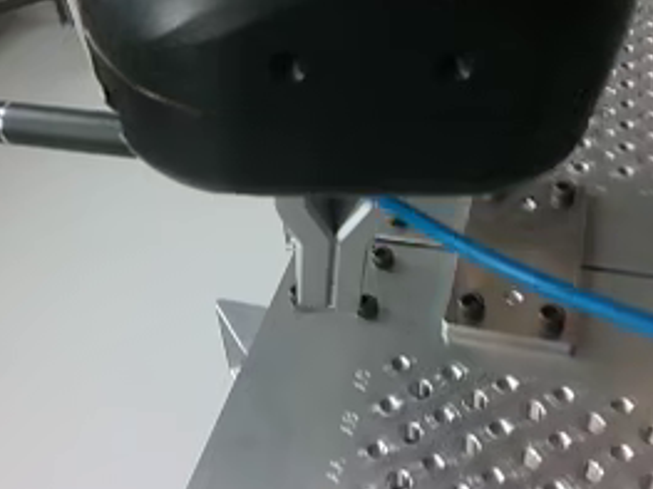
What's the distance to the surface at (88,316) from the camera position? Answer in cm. About 128.7 cm.
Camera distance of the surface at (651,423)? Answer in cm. About 27.4 cm.
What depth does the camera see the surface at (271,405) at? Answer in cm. About 28.9 cm.
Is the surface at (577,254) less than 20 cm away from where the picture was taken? No.
